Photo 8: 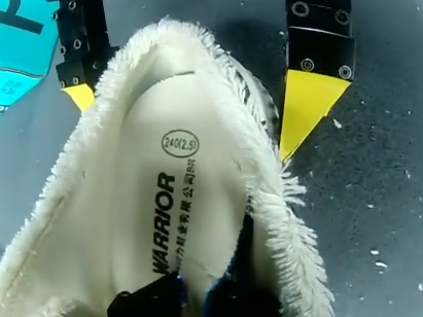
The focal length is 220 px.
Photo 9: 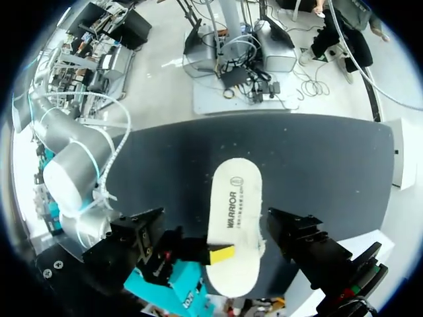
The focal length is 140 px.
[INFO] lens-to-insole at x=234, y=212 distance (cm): 17.4
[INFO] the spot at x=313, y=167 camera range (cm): 27.9
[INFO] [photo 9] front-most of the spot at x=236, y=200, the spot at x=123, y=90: spot at x=236, y=200
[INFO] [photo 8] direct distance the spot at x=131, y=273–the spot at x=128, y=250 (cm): 1.3
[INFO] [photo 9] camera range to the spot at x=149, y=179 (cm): 39.7
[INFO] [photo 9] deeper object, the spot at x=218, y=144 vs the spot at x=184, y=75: spot at x=184, y=75
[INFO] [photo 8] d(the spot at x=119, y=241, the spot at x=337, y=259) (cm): 10.8
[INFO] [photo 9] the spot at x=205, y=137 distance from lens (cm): 33.9
